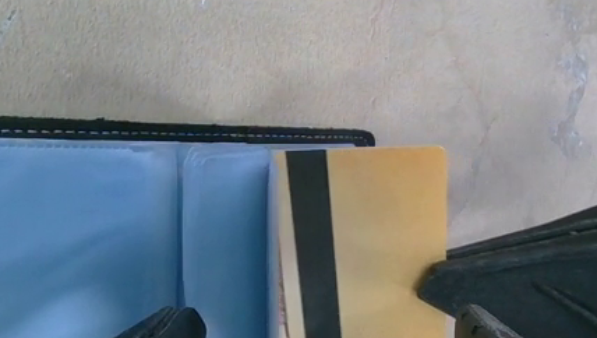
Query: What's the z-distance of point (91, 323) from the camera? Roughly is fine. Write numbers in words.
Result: Sixteen centimetres
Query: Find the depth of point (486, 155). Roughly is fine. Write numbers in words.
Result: Twenty-eight centimetres
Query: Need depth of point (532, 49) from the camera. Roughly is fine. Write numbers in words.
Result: Twenty-nine centimetres
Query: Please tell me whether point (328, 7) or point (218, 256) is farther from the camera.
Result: Point (328, 7)
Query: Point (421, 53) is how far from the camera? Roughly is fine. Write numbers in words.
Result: Twenty-five centimetres
